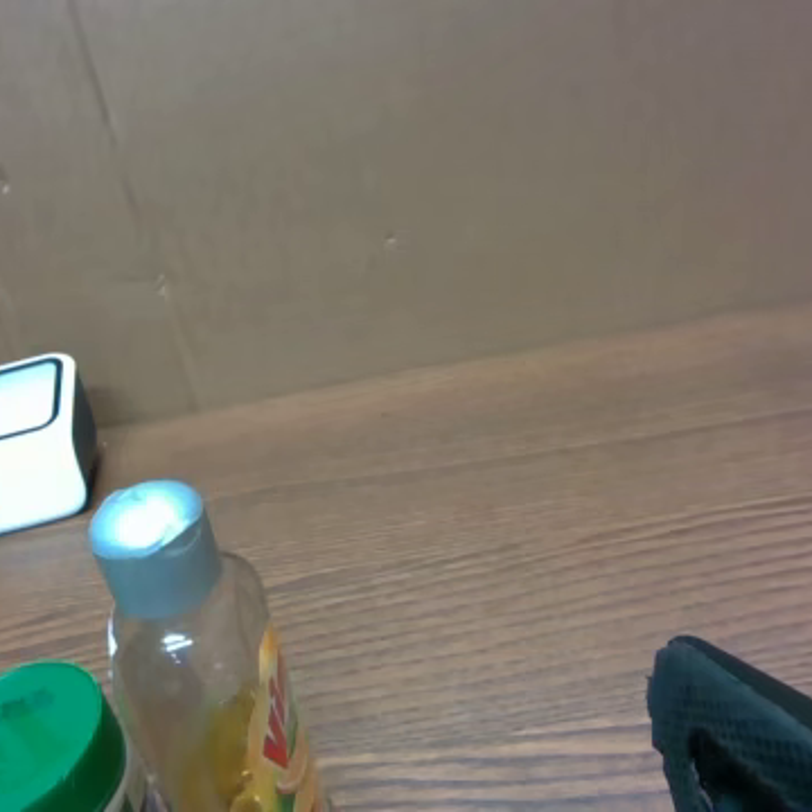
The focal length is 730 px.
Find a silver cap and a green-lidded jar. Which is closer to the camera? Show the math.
Silver cap: at (152, 533), depth ≈ 18.4 cm
Green-lidded jar: at (21, 752), depth ≈ 23.3 cm
Depths: 18.4 < 23.3
Closer to the camera: silver cap
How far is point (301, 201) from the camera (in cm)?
57.7
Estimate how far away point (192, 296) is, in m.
0.617
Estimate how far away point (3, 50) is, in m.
0.543
